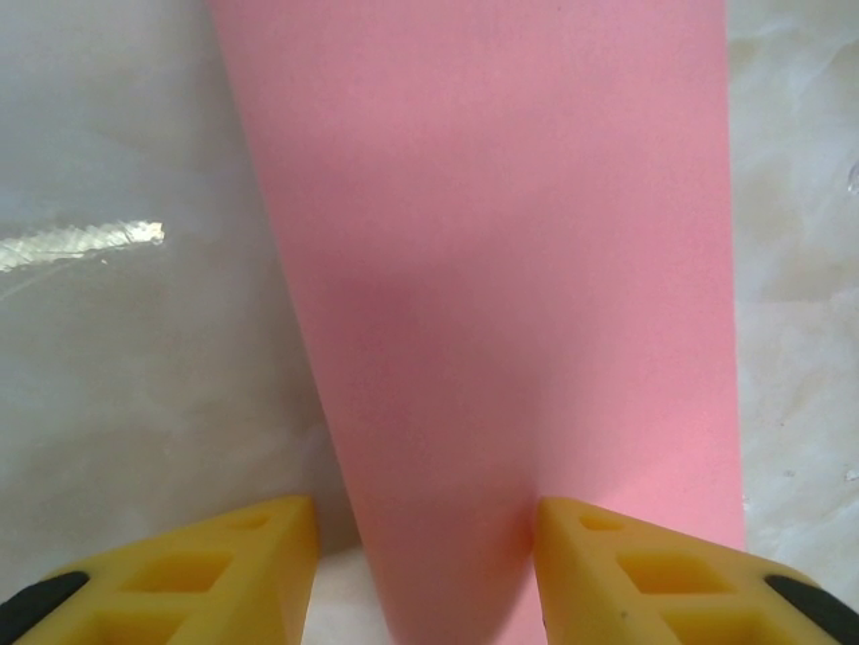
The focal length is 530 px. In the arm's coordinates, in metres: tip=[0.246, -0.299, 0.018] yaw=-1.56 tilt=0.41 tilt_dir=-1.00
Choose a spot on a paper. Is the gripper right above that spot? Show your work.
Paper: at (493, 178)
Spot straight below the gripper: (420, 511)
Gap right in the image: about 0.013 m
Gap up in the image: about 0.059 m
Image right, in the arm's axes = (cos(yaw), sin(yaw)) = (cos(-1.56), sin(-1.56)) = (0.011, -1.000)
Image up, in the arm's axes = (-sin(yaw), cos(yaw)) = (1.000, 0.011)
Move = gap right * image right + gap up * image up = 0.013 * (0.011, -1.000) + 0.059 * (1.000, 0.011) = (0.059, -0.012) m
Target = tip + move = (0.246, -0.299) + (0.059, -0.012) = (0.305, -0.311) m
Length of the move = sqrt(0.059^2 + (-0.012)^2) = 0.060 m
Lined up (within 0.02 m)? 0.060 >= 0.02, so no
